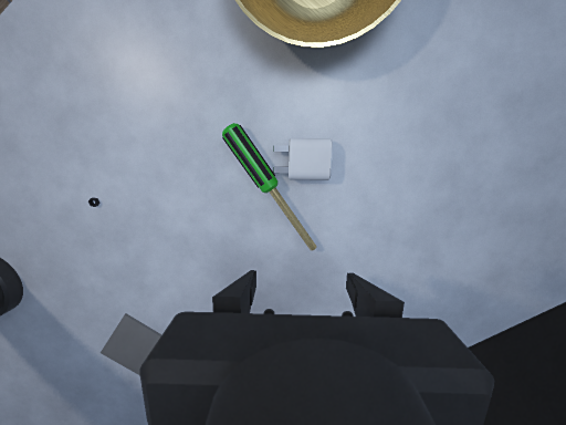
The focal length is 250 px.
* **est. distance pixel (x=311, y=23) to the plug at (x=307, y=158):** 0.123 m
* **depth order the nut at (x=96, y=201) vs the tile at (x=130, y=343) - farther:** The tile
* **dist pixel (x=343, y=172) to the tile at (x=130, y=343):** 0.364 m
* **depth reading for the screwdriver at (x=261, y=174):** 0.260 m
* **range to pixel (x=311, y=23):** 0.234 m
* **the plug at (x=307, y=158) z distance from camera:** 0.253 m
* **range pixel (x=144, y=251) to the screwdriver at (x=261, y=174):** 0.183 m
